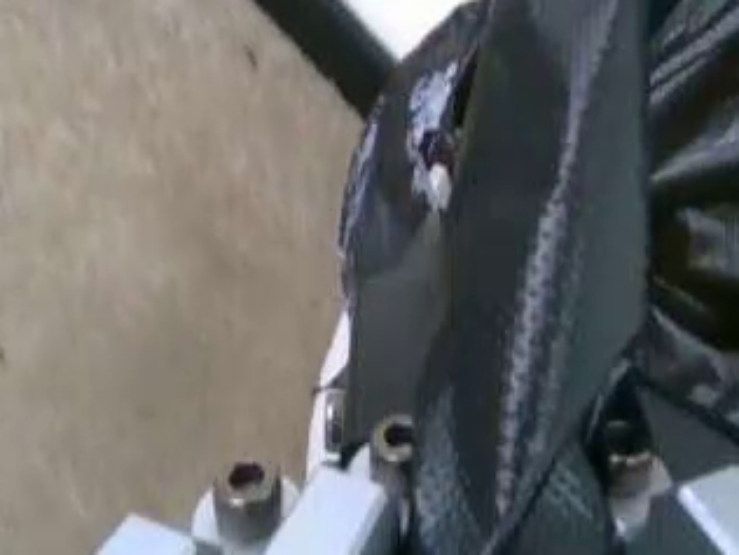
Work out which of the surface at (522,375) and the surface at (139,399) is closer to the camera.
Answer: surface at (522,375)
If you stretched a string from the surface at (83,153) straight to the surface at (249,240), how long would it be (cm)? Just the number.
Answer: 10.5
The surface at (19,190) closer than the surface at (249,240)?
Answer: Yep.
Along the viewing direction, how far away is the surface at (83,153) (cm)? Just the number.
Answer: 43.9
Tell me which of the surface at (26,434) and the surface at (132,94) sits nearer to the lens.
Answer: surface at (26,434)
